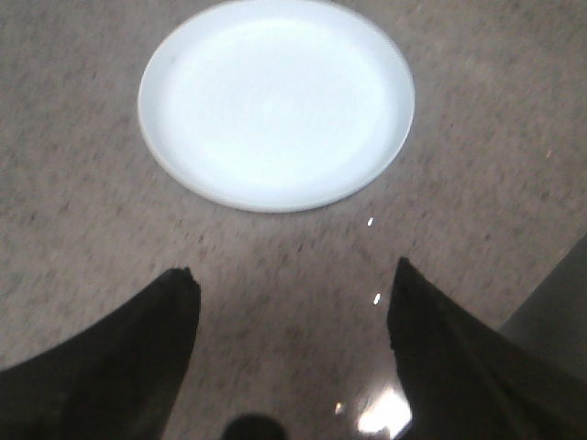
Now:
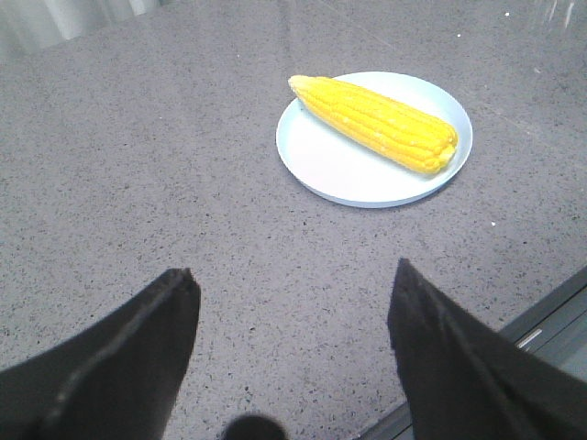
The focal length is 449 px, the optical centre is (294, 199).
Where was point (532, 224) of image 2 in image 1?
[493, 208]
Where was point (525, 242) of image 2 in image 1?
[488, 236]
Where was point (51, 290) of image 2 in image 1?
out of view
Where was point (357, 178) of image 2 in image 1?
[266, 161]
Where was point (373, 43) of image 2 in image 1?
out of view
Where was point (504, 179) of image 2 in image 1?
[454, 145]
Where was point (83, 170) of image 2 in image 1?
out of view
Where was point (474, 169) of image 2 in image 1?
[416, 133]
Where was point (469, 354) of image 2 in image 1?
on the gripper
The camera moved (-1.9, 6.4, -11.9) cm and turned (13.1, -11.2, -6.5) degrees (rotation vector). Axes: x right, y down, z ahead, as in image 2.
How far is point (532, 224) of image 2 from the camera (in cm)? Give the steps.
Same point in image 1: (493, 208)
Lens distortion: small
Corrected for the turn = (493, 208) rotated by (-13.1, 11.2, 6.5) degrees = (612, 353)
Disparity in y = 353 − 224 = 129 px
Pixels from centre = 353 − 199 = 154 px
Depth = (focal length × move down − pixels from centre × move ahead) ÷ disparity = (449 × 6.4 − 154 × (-11.9)) ÷ 129 = (2873.6 − (-1832.6)) ÷ 129 = 4706.2 ÷ 129 = 36.5 cm
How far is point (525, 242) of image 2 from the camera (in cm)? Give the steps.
Same point in image 1: (488, 236)
Lens distortion: small
Corrected for the turn = (488, 236) rotated by (-13.1, 11.2, 6.5) degrees = (606, 386)
Disparity in y = 386 − 242 = 144 px
Pixels from centre = 386 − 199 = 187 px
Depth = (focal length × move down − pixels from centre × move ahead) ÷ disparity = (449 × 6.4 − 187 × (-11.9)) ÷ 144 = (2873.6 − (-2225.3)) ÷ 144 = 5098.9 ÷ 144 = 35.4 cm
